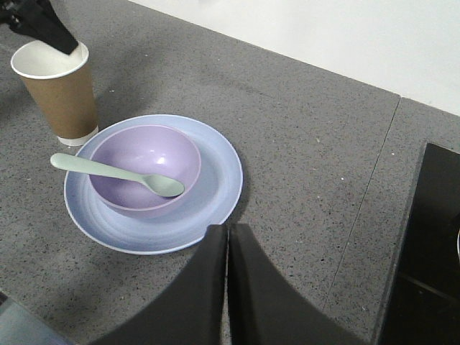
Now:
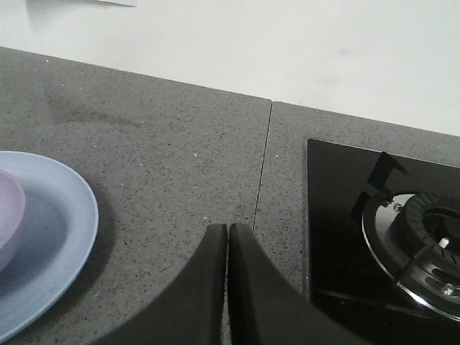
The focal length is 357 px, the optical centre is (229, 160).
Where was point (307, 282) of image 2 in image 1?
[394, 268]
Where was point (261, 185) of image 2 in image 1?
[372, 178]
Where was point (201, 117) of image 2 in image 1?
[329, 105]
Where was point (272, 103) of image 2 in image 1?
[400, 99]
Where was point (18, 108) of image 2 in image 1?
[186, 77]
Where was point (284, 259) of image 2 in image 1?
[379, 245]
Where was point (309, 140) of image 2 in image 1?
[428, 144]
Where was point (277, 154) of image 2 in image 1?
[393, 153]
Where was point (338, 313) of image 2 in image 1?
[414, 298]
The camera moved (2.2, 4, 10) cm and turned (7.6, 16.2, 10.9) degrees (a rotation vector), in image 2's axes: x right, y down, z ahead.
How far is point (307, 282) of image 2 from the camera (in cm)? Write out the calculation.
Same point in image 1: (394, 268)
Lens distortion: small
With the camera's turn undone = (394, 268) rotated by (-7.6, -16.2, -10.9) degrees = (308, 286)
Parallax in y = 286 − 282 = 4 px, too small to triangulate
Depth by eye ≈ 33.3 cm
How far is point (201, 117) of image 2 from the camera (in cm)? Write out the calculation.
Same point in image 1: (329, 105)
Lens distortion: small
With the camera's turn undone = (329, 105) rotated by (-7.6, -16.2, -10.9) degrees = (218, 146)
Parallax in y = 146 − 117 = 29 px
Pixels from centre = 146 − 160 = -14 px
Depth = (focal length × move down − pixels from centre × move ahead) / parallax = (357 × 4 − (-14) × 10) / 29 = (1428 − (-140)) / 29 = 1568 / 29 = 54.1 cm
